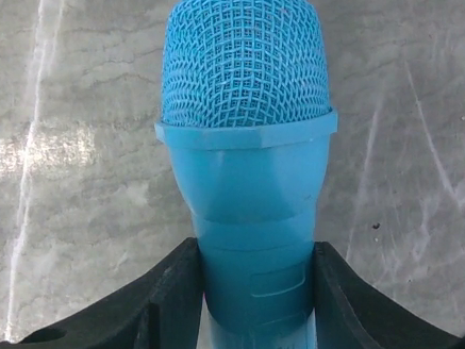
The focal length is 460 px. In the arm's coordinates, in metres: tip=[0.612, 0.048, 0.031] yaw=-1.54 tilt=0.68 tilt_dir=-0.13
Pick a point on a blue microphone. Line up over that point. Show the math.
Blue microphone: at (246, 127)
Going straight down, the gripper lands at: (257, 247)
Error right in the image ≈ -0.005 m
Error up in the image ≈ 0.041 m
Image right, in the arm's axes = (cos(yaw), sin(yaw)) = (cos(-1.54), sin(-1.54)) = (0.031, -1.000)
Image up, in the arm's axes = (-sin(yaw), cos(yaw)) = (1.000, 0.031)
Move = error right · image right + error up · image up = -0.005 · (0.031, -1.000) + 0.041 · (1.000, 0.031) = (0.041, 0.006) m
Goal = tip + move = (0.612, 0.048) + (0.041, 0.006) = (0.653, 0.054) m
Distance to move = √(0.041² + 0.006²) = 0.041 m
Lined up before moving (within 0.02 m)? 0.041 ≥ 0.02, so no
